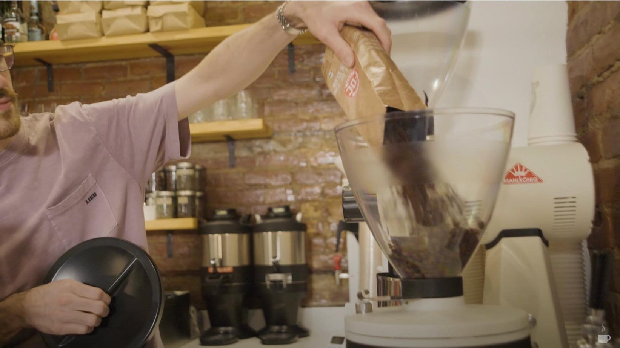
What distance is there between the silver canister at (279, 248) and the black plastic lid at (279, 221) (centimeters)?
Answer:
About 10.4 cm.
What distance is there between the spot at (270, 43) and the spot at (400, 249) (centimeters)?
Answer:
About 70.1 cm.
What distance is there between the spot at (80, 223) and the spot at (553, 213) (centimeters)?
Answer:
About 117.6 cm.
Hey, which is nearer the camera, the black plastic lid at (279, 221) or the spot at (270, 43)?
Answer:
The spot at (270, 43).
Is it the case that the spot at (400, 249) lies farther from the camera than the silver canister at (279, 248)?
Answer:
No.
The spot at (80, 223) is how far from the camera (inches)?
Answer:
About 75.7 in.
